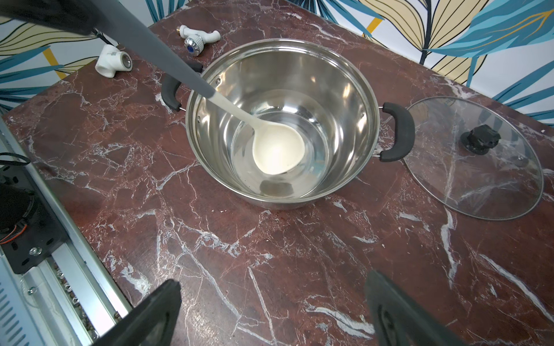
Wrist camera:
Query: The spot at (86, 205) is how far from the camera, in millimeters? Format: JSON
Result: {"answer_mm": 334}
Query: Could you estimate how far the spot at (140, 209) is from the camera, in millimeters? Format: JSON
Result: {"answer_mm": 331}
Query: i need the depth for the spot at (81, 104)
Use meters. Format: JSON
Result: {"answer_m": 0.423}
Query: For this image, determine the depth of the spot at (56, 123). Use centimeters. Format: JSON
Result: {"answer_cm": 40.3}
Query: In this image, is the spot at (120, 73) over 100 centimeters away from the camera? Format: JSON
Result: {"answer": false}
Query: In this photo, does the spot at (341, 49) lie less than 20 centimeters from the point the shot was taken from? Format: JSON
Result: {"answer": false}
